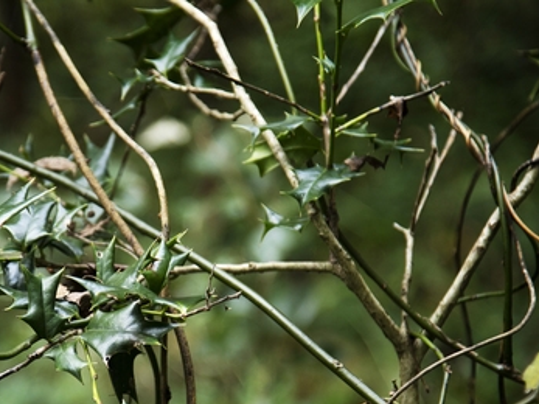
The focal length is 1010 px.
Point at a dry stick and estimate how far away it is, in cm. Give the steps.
Location: (79, 153)
Opposite edges: (30, 44), (137, 254)
Size in pixels = √((137 − 30)² + (254 − 44)²) = 236 px
Physical size ≈ 11.7 cm
Depth = focal length × physical size ÷ size in pixels = 1010 × 11.7 ÷ 236 = 50.1 cm
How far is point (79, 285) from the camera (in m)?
0.481
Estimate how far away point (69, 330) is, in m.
0.447
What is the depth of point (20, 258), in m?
0.475
